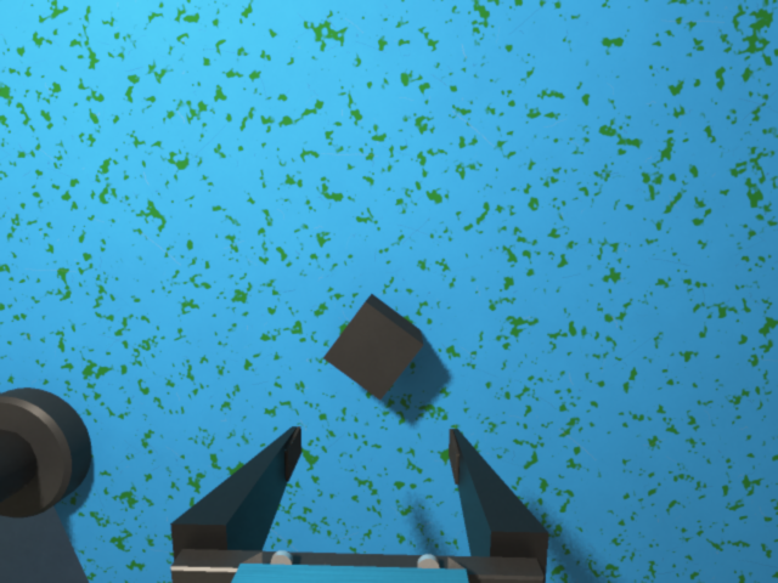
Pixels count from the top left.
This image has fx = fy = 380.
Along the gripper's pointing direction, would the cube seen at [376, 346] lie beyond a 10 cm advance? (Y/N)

N.

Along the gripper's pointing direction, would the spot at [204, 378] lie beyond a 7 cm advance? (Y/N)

Y.

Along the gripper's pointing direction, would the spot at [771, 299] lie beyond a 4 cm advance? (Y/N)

Y.

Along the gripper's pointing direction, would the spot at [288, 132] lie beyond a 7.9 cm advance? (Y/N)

Y.

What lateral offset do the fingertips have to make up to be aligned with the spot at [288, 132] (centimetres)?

From here, 6.4 cm to the left.

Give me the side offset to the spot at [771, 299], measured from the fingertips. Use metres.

0.253 m to the right to line up with the spot at [771, 299].

